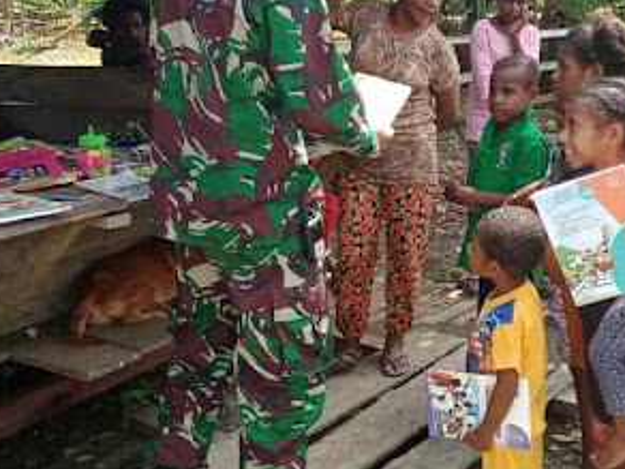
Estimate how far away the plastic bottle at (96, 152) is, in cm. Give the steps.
Endpoints: (91, 125), (96, 177)
Real span ≈ 19.7 cm
Span in the image = √((96 - 91)² + (177 - 125)²) = 52 px
Focal length ≈ 930 px
Distance = focal length · real span / span in the image = 930 · 19.7 / 52 = 352.3 cm
